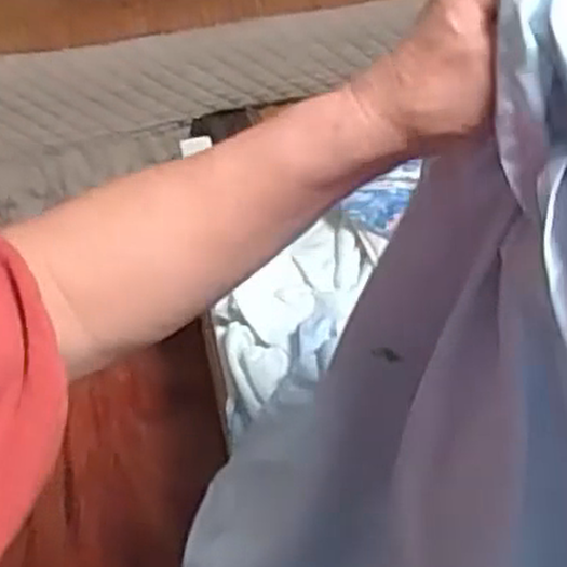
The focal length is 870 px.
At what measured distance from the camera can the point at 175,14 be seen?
4.289ft

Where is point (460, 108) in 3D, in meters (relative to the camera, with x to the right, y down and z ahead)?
(0.069, -0.069, 0.339)

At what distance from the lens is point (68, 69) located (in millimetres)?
1247

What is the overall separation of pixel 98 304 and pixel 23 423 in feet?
0.209

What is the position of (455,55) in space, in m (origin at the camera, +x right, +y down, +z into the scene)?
(0.066, -0.089, 0.337)

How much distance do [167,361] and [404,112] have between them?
128.8 centimetres

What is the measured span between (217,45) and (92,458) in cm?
83.9

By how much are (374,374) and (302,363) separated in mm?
350

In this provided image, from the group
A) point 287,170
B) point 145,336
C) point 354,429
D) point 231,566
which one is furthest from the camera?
point 231,566

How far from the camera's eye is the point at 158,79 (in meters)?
1.277

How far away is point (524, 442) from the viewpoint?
525mm

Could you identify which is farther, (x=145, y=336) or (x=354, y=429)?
(x=354, y=429)

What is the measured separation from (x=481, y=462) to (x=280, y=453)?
1.238 feet

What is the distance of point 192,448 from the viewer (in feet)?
5.488

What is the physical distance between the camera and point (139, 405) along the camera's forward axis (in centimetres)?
164.0

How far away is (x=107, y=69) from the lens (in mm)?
1255

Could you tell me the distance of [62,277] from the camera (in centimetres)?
39.4

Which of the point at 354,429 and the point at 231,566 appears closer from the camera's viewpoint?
the point at 354,429

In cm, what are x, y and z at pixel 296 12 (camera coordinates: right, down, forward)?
(1.8, -40.2, 126.9)

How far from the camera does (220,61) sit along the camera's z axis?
1274 mm

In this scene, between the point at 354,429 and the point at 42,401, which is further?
the point at 354,429

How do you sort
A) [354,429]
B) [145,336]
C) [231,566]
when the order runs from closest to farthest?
[145,336], [354,429], [231,566]

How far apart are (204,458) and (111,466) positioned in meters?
0.181
